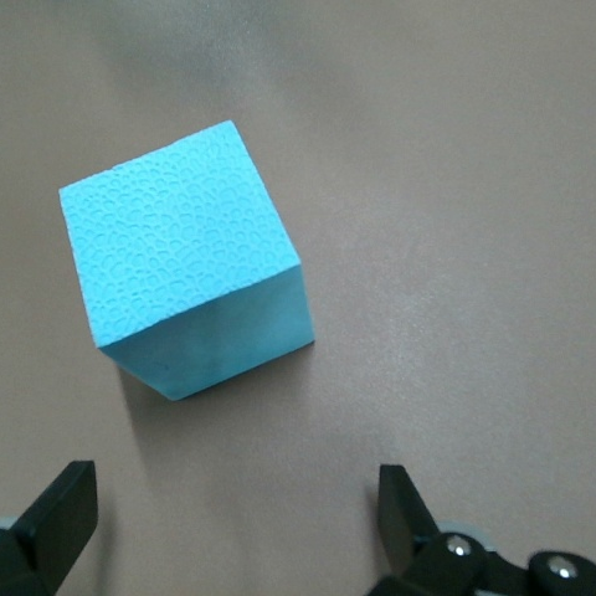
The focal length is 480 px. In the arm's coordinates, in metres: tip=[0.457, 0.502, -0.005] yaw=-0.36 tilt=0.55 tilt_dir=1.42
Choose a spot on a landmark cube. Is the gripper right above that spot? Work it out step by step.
Landmark cube: pixel (184, 253)
Going straight down, the gripper lands at: (246, 476)
Offset right in the picture ≈ -0.007 m
Offset up in the picture ≈ 0.056 m
Picture right, in the arm's axes = (cos(yaw), sin(yaw)) = (cos(-0.36), sin(-0.36)) = (0.936, -0.352)
Picture up, in the arm's axes = (-sin(yaw), cos(yaw)) = (0.352, 0.936)
Move = offset right × picture right + offset up × picture up = -0.007 × (0.936, -0.352) + 0.056 × (0.352, 0.936) = (0.013, 0.055) m
Target = tip + move = (0.457, 0.502) + (0.013, 0.055) = (0.470, 0.557) m
Length of the move = √(0.013² + 0.055²) = 0.057 m
Lined up (within 0.02 m)? 0.057 ≥ 0.02, so no
